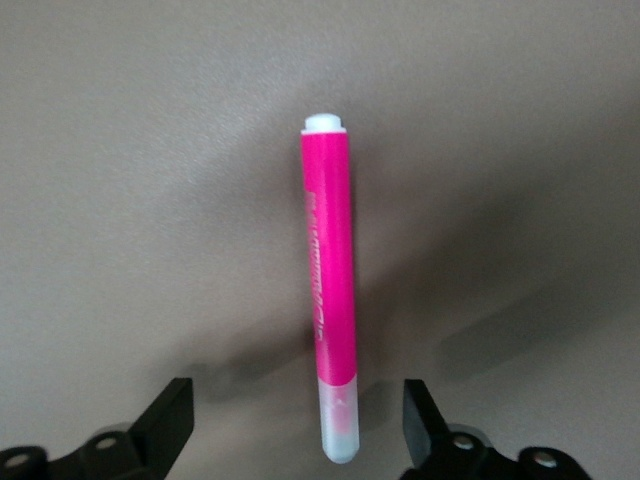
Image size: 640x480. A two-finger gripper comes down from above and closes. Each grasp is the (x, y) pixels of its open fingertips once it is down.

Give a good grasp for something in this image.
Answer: [[281, 306], [385, 300]]

